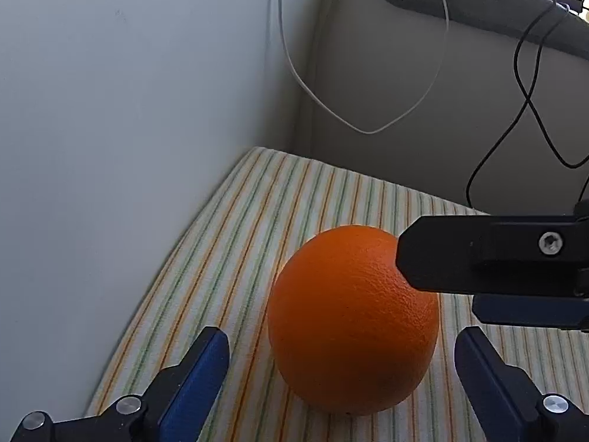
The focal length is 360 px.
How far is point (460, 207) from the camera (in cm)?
26.0
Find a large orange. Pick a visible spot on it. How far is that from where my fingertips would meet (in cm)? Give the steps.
Where the fingertips would meet: at (341, 330), depth ≈ 13.1 cm
Large orange: at (354, 337), depth ≈ 10.3 cm
Forward = object depth − fingertip depth = 10.3 − 13.1 = -2.8 cm
Right of the fingertips ≈ 0.4 cm
Down from the fingertips ≈ -0.5 cm
Straight-line distance = √(forward² + right² + down²) = √((-2.8)² + 0.4² + (-0.5)²) = 2.9 cm
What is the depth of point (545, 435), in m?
0.06
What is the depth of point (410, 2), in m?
0.32
